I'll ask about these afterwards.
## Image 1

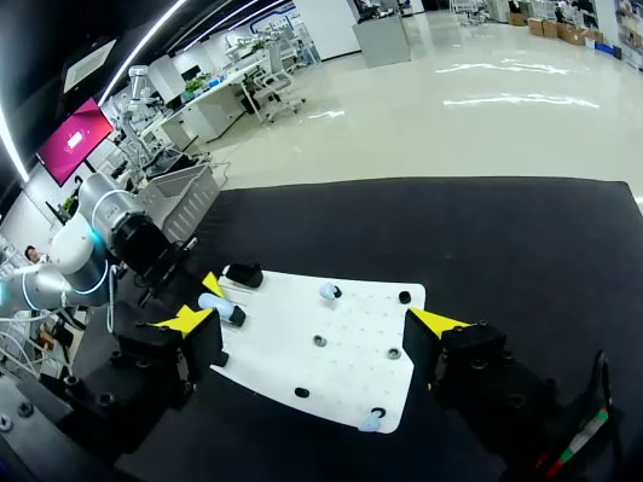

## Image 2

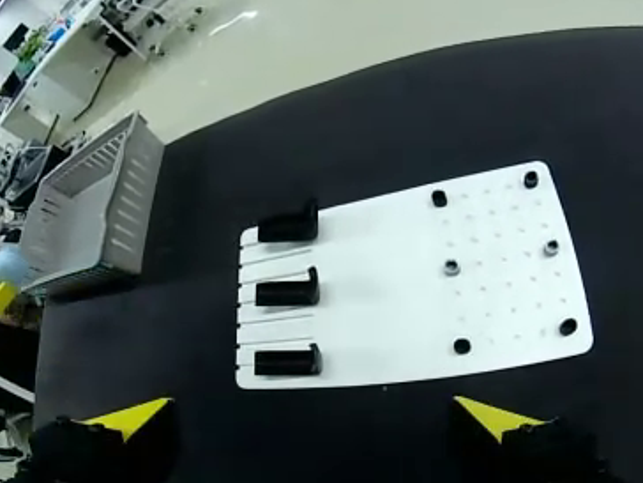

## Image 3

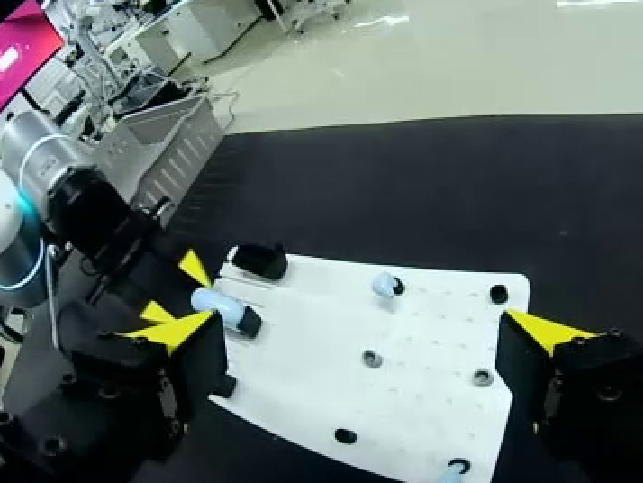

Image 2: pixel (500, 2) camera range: 1380 millimetres
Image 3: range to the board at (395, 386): 250 millimetres
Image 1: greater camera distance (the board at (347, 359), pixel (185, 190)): pixel (185, 190)
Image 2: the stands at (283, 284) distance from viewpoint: 308 millimetres
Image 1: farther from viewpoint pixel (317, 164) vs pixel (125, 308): pixel (317, 164)
